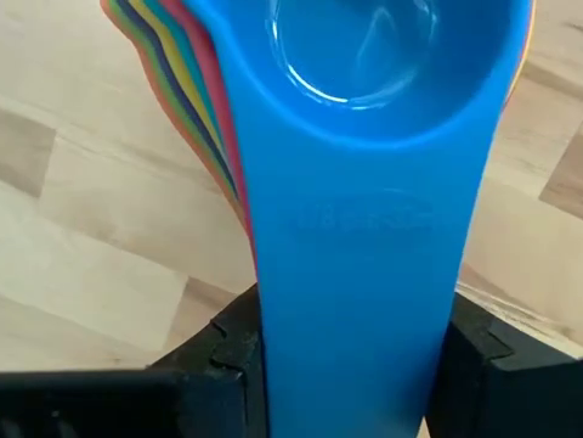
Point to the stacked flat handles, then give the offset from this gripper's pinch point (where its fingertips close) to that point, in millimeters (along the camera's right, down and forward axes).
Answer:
[351, 280], offset (-4, -8, -40)

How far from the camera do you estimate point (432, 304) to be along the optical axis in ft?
0.23

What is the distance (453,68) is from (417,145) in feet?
0.05

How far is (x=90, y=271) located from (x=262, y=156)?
0.483 ft

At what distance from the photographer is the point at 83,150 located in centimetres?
16.2

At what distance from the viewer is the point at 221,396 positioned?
4.8cm

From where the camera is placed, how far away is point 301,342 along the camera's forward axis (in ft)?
0.25

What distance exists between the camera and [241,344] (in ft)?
0.21

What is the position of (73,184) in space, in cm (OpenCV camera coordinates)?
(-9.1, -1.4, 16.6)

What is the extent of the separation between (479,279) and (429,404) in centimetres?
10.1

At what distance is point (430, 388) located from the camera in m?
0.08

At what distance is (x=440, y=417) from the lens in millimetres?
75

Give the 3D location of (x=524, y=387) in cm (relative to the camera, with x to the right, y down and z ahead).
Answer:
(3.1, 2.3, 5.1)

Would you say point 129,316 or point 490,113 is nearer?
point 490,113

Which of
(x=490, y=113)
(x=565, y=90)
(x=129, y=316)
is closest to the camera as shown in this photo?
(x=490, y=113)

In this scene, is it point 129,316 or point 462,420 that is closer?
point 462,420

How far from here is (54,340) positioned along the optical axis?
0.19 meters

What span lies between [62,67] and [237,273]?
10.6 cm
